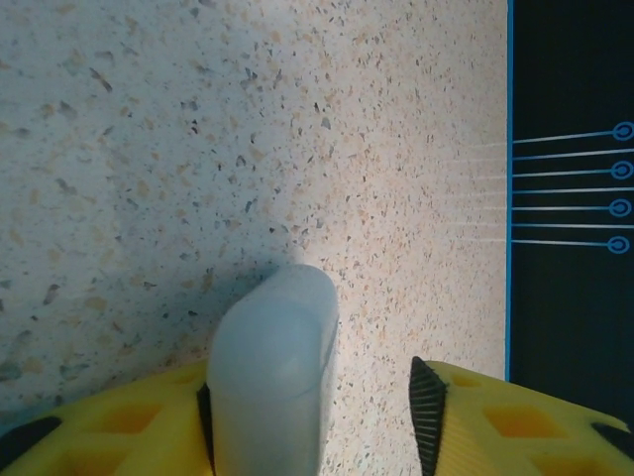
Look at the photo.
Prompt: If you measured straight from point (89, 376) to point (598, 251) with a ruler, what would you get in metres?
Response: 0.456

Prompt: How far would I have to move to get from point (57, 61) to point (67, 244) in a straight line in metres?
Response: 0.034

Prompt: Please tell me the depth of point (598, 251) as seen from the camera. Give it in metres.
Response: 0.388

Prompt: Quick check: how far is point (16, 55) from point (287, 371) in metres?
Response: 0.071

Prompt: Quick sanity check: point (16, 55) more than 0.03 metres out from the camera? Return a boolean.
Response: True

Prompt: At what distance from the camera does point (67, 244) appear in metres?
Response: 0.073

